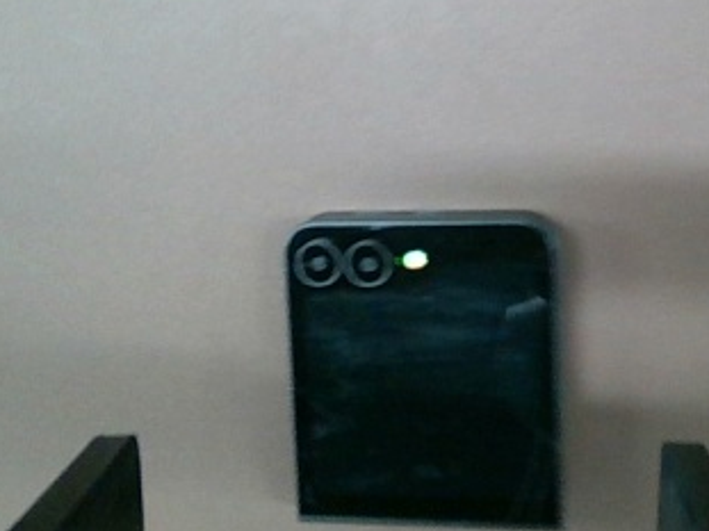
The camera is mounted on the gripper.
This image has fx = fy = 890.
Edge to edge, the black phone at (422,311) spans 72 millimeters.
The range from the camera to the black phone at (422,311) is 235 millimeters.
